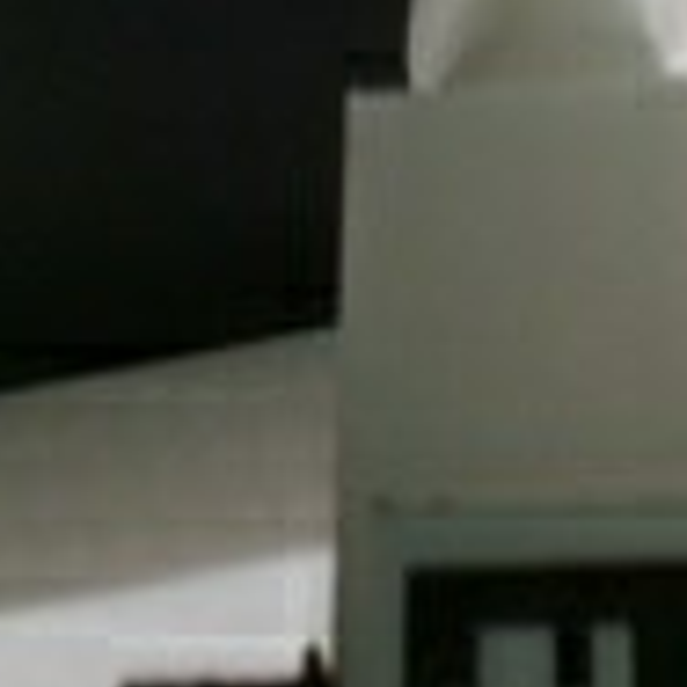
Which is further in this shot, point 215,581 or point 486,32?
point 215,581

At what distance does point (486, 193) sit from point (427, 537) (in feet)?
0.046

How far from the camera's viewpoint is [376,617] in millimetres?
72

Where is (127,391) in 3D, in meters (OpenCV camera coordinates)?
(-0.038, 0.004, 0.213)

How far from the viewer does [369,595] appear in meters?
0.073

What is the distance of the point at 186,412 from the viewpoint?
208 mm

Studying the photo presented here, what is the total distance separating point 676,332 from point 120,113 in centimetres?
13.4

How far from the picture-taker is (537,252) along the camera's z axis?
0.076m

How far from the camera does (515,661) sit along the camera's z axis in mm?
71

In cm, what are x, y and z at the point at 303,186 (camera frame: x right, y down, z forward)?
(-0.7, -1.5, 19.7)

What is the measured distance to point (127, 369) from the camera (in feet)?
0.707

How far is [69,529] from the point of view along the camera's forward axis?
0.203 meters

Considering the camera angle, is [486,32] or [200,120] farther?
[200,120]

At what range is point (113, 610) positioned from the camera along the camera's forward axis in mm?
197

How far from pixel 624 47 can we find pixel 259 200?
0.120m

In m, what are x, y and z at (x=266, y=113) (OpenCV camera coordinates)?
(-0.013, -0.021, 0.192)

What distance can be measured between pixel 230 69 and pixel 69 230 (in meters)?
0.035

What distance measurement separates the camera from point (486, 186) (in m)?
0.078

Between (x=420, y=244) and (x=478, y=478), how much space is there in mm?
10
